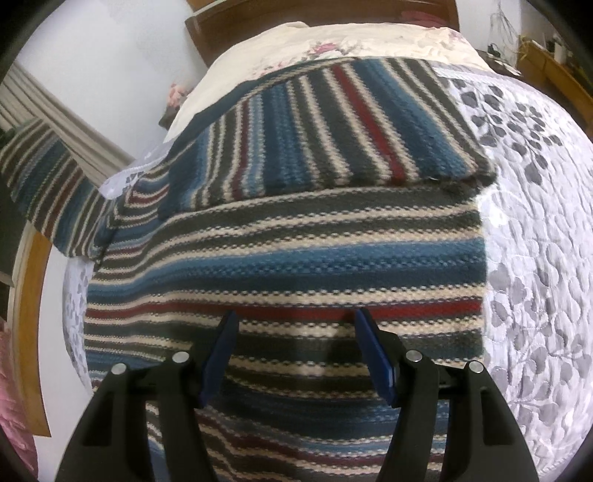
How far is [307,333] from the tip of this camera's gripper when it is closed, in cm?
1.4

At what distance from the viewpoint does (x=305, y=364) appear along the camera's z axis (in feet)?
0.415

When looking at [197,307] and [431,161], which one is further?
[197,307]

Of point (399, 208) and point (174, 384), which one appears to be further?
point (399, 208)

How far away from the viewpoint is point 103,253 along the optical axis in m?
0.274

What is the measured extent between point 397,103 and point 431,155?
0.203 ft

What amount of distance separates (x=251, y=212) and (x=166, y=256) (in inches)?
4.19

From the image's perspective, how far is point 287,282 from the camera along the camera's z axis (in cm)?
14.6

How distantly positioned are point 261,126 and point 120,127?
5.250ft

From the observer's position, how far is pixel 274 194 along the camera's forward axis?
168 mm

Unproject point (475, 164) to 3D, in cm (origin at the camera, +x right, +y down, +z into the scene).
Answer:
(13.5, -6.6, 12.2)

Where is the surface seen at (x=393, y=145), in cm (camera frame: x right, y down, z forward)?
(7.4, -8.1, 14.8)

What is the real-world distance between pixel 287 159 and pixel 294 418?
0.608 feet

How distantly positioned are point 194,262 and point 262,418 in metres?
0.133

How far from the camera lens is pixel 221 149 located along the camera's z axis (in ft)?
0.720

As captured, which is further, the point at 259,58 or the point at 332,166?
the point at 259,58

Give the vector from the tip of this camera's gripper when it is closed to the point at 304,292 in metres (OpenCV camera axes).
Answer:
(0.004, -0.011, 0.012)

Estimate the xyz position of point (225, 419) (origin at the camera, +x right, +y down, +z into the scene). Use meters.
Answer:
(-0.051, 0.120, 0.125)

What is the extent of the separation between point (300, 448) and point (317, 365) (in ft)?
0.214

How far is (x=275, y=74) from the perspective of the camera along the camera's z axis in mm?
214

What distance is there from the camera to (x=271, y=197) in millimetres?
170

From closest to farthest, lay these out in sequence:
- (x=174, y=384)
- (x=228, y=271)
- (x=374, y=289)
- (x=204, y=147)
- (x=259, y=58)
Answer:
1. (x=174, y=384)
2. (x=374, y=289)
3. (x=228, y=271)
4. (x=204, y=147)
5. (x=259, y=58)

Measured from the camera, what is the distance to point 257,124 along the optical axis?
7.94 inches

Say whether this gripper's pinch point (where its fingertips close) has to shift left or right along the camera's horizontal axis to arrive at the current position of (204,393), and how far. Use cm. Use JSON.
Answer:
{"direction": "left", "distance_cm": 3.2}

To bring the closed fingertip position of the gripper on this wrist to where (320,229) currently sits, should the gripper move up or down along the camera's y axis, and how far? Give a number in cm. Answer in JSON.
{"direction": "up", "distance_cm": 5.2}

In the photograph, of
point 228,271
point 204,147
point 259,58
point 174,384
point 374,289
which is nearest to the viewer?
point 174,384

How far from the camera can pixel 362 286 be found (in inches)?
5.32
